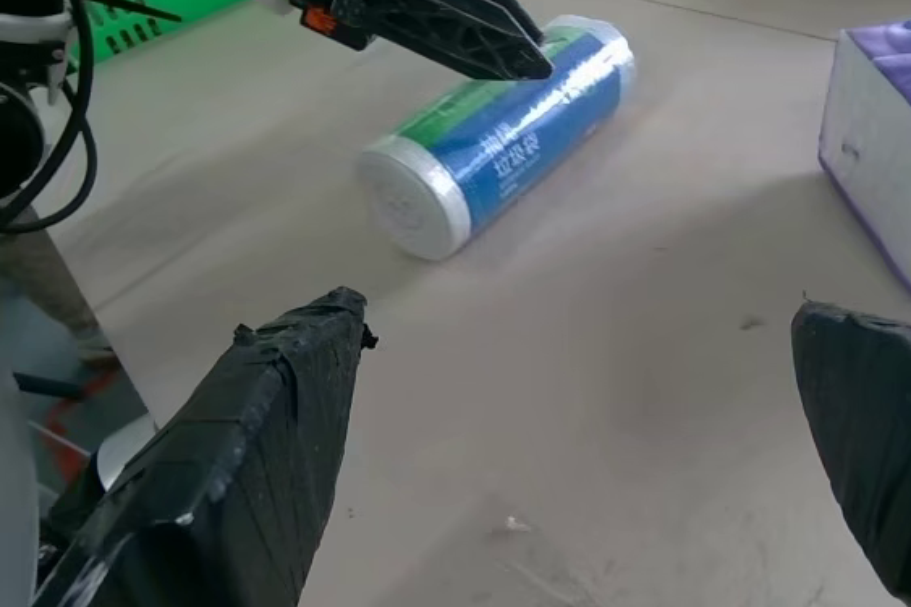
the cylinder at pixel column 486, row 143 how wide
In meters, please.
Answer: 0.053
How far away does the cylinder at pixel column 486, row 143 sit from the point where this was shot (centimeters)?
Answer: 26.9
